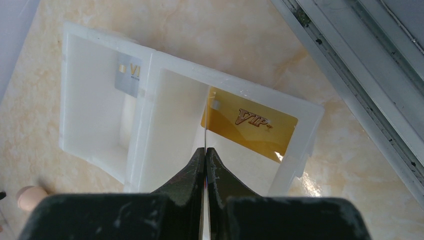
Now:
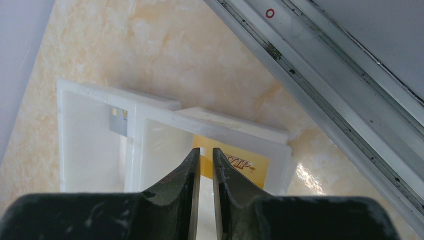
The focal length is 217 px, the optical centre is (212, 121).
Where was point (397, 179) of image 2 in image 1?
[413, 164]
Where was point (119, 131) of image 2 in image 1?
[125, 90]
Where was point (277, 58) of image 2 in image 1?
[305, 26]
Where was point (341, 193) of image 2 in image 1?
[354, 172]
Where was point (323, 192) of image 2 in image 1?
[336, 168]
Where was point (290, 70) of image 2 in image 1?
[317, 40]
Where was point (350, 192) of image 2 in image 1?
[365, 171]
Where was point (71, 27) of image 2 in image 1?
out of view
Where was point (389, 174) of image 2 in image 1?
[406, 157]
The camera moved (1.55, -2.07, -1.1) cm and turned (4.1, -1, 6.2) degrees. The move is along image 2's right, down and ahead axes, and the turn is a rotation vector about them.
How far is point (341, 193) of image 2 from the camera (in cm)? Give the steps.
Same point in image 1: (354, 172)
Lens distortion: small
Corrected for the turn = (354, 172) rotated by (-4.1, 1, -6.2) degrees = (368, 173)
Disparity in x = 368 - 341 = 27 px
Pixels from centre = 368 - 212 = 156 px
Depth = (focal length · move right - pixels from centre · move ahead) / disparity = (217 · 1.55 - 156 · (-1.1)) / 27 = (336.35 - (-171.6)) / 27 = 507.95 / 27 = 18.8 cm
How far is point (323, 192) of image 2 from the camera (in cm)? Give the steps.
Same point in image 1: (336, 168)
Lens distortion: small
Corrected for the turn = (336, 168) rotated by (-4.1, 1, -6.2) degrees = (348, 171)
Disparity in x = 348 - 323 = 25 px
Pixels from centre = 348 - 212 = 136 px
Depth = (focal length · move right - pixels from centre · move ahead) / disparity = (217 · 1.55 - 136 · (-1.1)) / 25 = (336.35 - (-149.6)) / 25 = 485.95 / 25 = 19.4 cm
